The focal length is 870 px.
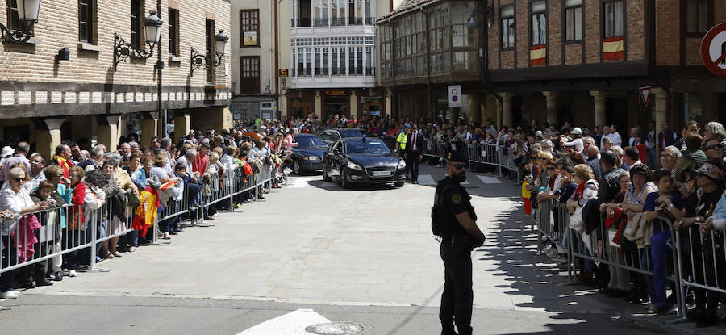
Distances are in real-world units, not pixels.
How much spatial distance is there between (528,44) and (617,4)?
4699mm

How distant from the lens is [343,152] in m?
24.8

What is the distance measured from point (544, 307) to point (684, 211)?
1805 mm

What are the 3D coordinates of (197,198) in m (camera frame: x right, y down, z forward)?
(-3.08, 0.57, 16.20)

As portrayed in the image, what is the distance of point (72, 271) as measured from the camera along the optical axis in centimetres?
1113

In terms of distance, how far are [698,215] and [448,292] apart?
98.6 inches

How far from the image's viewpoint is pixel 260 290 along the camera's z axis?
10109mm

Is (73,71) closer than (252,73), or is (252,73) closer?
(73,71)

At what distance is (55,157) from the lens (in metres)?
13.3

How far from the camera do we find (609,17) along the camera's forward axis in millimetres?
29344

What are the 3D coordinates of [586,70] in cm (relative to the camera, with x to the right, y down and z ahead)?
(776, -337, 3028)

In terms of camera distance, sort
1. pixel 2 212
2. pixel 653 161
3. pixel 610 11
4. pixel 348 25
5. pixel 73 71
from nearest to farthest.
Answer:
pixel 2 212 → pixel 73 71 → pixel 653 161 → pixel 610 11 → pixel 348 25

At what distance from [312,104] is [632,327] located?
5299 cm

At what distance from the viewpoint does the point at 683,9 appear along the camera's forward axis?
89.2ft

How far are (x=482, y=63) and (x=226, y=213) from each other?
65.9 ft

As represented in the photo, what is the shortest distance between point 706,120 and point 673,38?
2.96 meters

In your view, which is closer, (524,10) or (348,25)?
(524,10)

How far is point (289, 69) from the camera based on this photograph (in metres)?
59.7

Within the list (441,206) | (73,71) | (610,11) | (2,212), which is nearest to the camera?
(441,206)

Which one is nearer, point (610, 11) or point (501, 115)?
point (610, 11)

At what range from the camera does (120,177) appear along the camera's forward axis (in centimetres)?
1253

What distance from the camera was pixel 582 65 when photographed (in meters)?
30.4

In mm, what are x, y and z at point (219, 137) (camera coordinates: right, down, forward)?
(-3037, -633, 18469)
